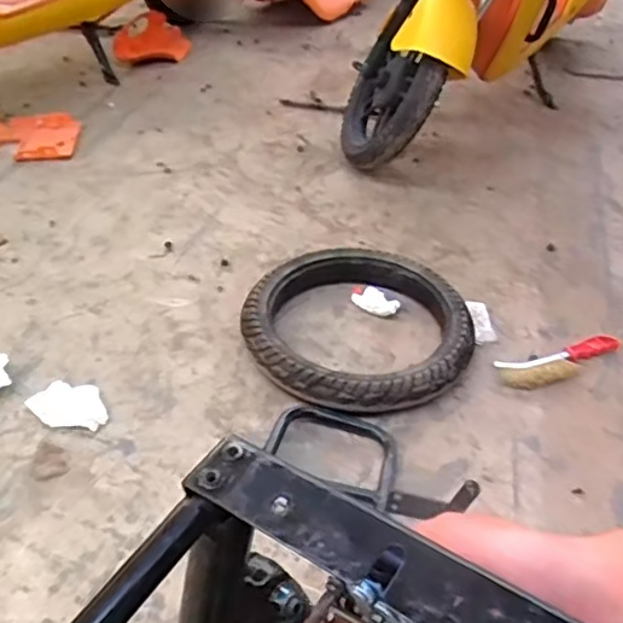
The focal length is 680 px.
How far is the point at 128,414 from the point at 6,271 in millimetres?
424

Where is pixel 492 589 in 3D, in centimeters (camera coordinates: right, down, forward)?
(6.9, 10.6, 25.8)

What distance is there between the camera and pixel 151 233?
1285 millimetres

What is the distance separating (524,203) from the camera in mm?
1458

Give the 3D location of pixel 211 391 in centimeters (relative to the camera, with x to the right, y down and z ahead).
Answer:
(-14.6, 11.8, 99.2)

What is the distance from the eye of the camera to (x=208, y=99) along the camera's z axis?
1776 mm

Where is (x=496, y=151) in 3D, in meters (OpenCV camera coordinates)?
(0.456, -0.394, 1.661)

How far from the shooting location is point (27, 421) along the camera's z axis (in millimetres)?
937

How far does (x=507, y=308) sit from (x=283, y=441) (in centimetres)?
48.6

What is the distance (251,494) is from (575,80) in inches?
80.64

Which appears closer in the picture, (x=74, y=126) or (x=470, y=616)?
(x=470, y=616)

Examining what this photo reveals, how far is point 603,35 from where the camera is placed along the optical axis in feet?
8.112

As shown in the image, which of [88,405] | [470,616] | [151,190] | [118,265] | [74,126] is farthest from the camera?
[74,126]

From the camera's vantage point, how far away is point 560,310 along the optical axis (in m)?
1.169

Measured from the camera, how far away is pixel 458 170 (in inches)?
61.36

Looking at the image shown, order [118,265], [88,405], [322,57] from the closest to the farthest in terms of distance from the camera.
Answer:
[88,405]
[118,265]
[322,57]

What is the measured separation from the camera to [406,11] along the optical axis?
1.346m

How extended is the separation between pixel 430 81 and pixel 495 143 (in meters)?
0.458

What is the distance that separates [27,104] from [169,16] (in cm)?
60.7

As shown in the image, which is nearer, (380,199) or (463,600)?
(463,600)

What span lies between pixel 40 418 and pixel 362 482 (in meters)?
0.454

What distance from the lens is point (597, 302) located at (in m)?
1.202

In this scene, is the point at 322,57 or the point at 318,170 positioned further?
the point at 322,57
